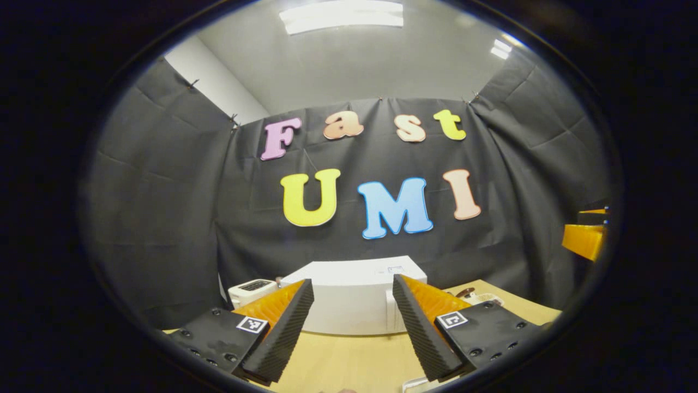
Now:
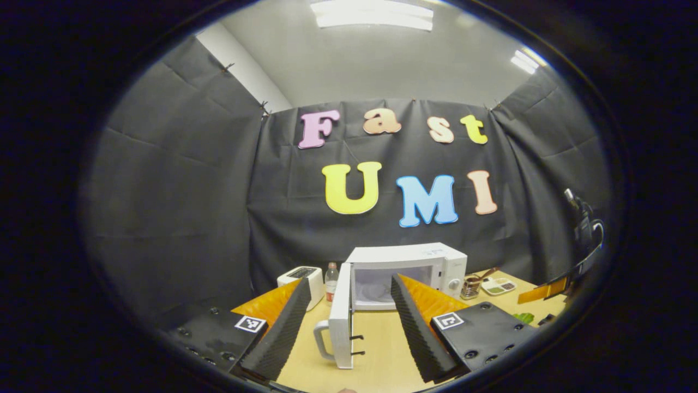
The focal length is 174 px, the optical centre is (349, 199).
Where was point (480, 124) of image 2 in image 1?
[456, 119]
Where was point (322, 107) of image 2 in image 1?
[285, 116]
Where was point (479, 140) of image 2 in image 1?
[455, 136]
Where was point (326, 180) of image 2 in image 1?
[285, 191]
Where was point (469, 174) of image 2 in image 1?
[445, 175]
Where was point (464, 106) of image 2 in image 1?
[438, 101]
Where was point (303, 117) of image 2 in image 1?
[267, 127]
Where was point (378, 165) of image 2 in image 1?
[337, 172]
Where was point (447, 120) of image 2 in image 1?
[418, 118]
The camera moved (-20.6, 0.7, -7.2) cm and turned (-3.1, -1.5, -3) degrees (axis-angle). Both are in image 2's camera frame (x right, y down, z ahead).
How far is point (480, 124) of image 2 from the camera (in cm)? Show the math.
Match in image 1: (456, 119)
Lens distortion: too large to triangulate
Depth ≈ 100.7 cm
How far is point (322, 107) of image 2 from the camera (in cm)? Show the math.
Match in image 1: (285, 116)
Lens distortion: too large to triangulate
Depth ≈ 123.7 cm
